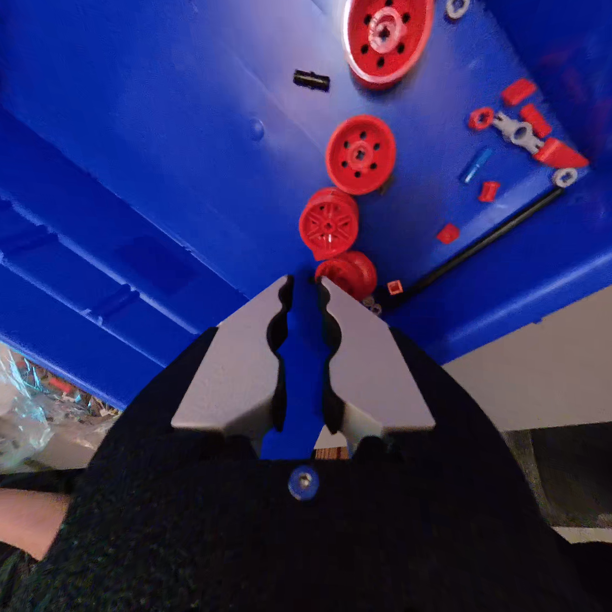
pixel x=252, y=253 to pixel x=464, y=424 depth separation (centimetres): 11.0
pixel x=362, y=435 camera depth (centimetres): 6.9
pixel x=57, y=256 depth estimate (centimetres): 12.9
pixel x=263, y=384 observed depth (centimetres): 7.4
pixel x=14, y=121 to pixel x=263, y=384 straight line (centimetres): 22.1
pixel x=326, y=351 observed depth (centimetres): 20.7
